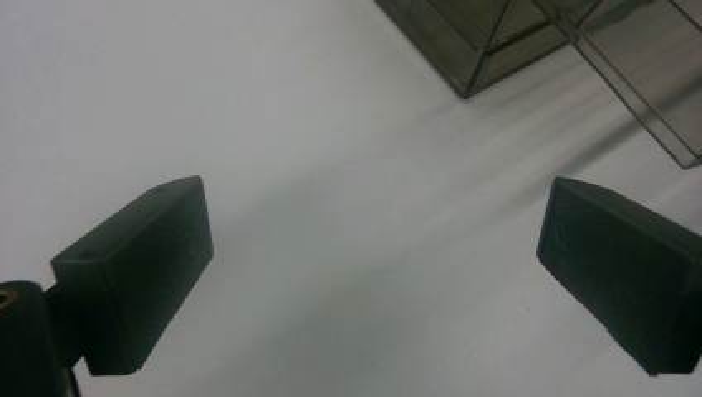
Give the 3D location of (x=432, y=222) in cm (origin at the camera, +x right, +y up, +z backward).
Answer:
(4.1, -1.2, -18.1)

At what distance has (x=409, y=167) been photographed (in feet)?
0.63

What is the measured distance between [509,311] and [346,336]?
7.5cm

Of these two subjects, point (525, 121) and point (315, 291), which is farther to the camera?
point (525, 121)

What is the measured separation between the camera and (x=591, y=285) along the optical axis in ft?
0.26

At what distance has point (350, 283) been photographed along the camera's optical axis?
6.63 inches

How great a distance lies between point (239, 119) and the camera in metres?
0.20

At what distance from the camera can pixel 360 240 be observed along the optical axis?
0.18 m

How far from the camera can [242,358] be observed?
15.6 cm

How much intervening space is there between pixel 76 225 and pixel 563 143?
0.26m

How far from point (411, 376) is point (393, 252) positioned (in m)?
0.06

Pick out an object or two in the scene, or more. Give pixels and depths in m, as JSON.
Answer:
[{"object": "box", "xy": [530, 50], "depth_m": 0.202}]

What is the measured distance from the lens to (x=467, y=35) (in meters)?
0.18

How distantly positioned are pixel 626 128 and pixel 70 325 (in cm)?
25.7

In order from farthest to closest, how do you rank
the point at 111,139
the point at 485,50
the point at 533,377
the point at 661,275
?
the point at 111,139 → the point at 485,50 → the point at 533,377 → the point at 661,275

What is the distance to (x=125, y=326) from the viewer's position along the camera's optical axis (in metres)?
0.06

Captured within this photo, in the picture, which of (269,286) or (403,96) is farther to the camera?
(403,96)

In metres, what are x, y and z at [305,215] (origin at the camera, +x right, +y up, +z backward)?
(-0.023, -0.009, -0.181)
